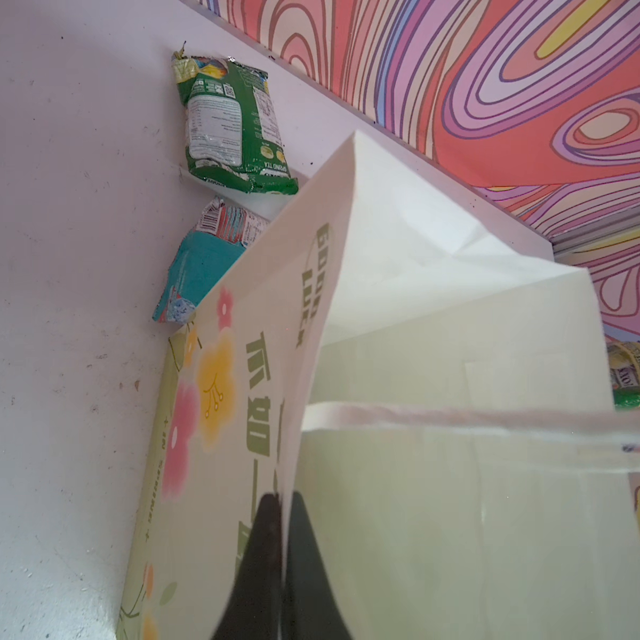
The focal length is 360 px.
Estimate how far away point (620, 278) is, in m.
0.725
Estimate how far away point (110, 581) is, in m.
0.259
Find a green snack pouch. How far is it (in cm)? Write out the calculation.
Location: (233, 138)
Opposite edges: (225, 59), (245, 191)
Size in pixels = sqrt((245 - 225)^2 + (191 - 59)^2) = 134 px
True size: about 13.5 cm
Depth = focal length * true size / size in pixels = 360 * 13.5 / 134 = 36.3 cm
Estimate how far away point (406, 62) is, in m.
0.499
